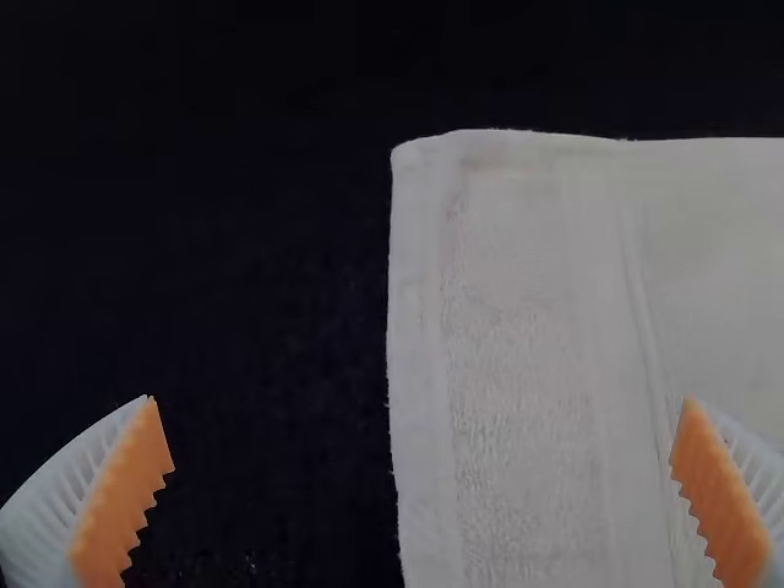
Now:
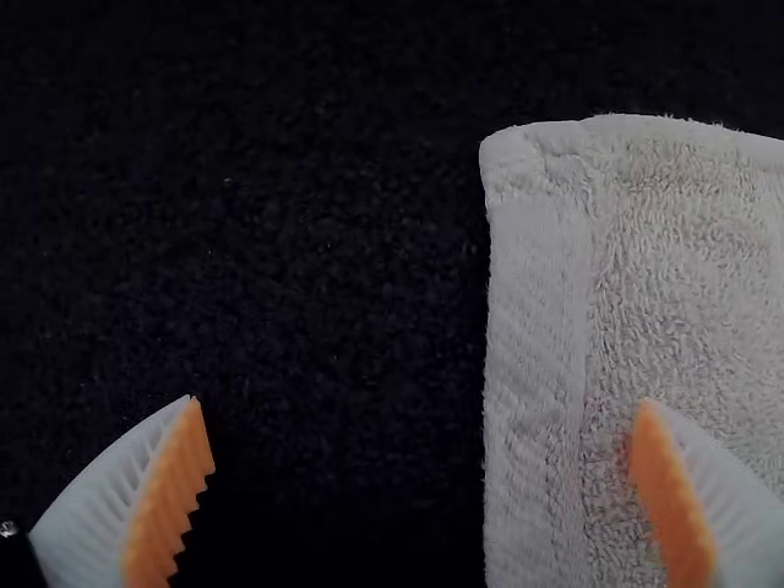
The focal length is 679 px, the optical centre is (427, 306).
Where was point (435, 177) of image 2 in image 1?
[365, 168]
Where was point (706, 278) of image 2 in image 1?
[510, 211]
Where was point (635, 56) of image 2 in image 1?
[482, 99]
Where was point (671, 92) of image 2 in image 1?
[502, 116]
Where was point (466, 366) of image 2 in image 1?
[376, 255]
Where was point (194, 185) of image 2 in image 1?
[243, 175]
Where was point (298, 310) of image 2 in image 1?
[295, 231]
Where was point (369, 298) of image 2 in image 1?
[330, 225]
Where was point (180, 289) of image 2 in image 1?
[236, 224]
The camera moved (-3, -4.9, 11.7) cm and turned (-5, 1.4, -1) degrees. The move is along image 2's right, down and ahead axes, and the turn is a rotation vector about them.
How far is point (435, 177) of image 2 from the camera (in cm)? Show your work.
Same point in image 1: (365, 168)
Lens distortion: small
With the camera's turn undone = (365, 168) rotated by (5, -1.4, 1) degrees = (350, 103)
Disparity in x = 350 - 435 = -85 px
Pixels from centre = 350 - 427 = -77 px
Depth = (focal length · move right - pixels from centre · move ahead) / disparity = (679 · (-3) - (-77) · 11.7) / (-85) = (-2037 - (-900.9)) / (-85) = -1136.1 / (-85) = 13.4 cm
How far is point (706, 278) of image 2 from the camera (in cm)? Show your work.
Same point in image 1: (510, 211)
Lens distortion: too large to triangulate
Depth ≈ 12.2 cm
